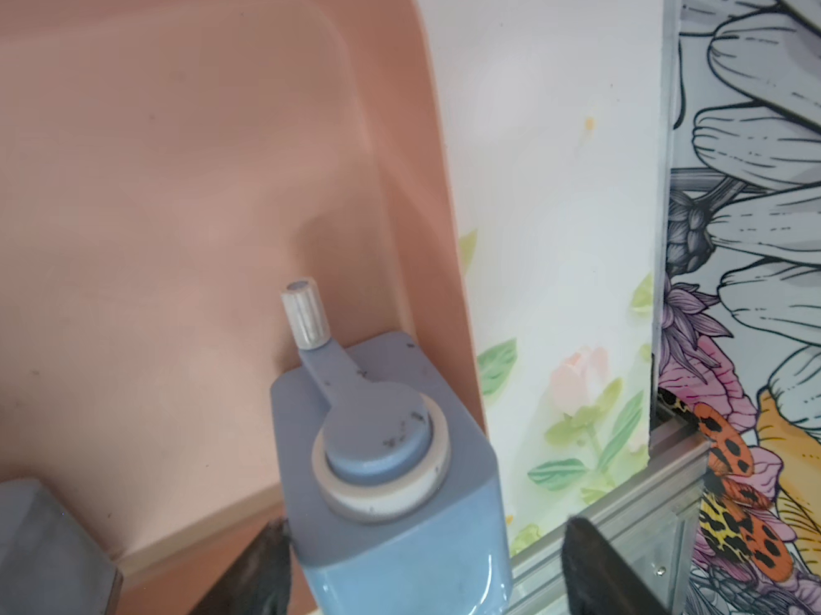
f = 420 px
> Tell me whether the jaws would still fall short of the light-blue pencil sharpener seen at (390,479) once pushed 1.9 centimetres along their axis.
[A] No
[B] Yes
A
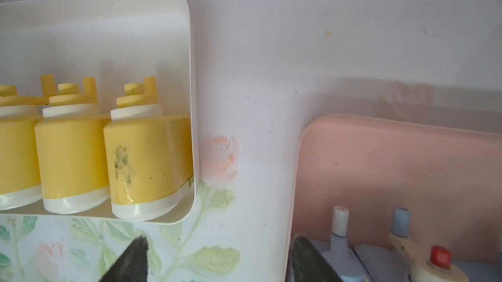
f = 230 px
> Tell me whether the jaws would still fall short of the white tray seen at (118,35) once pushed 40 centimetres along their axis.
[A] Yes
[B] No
B
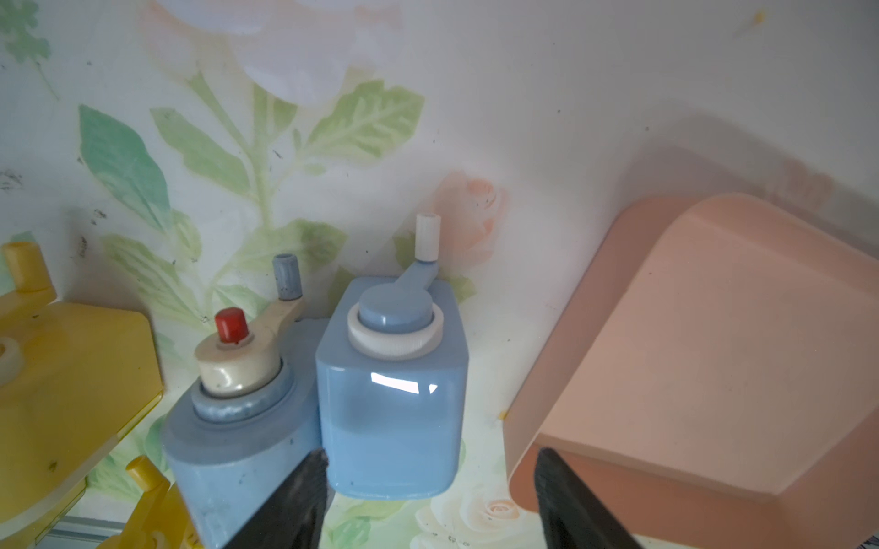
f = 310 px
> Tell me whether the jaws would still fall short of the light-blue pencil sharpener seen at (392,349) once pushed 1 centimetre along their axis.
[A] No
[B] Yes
B
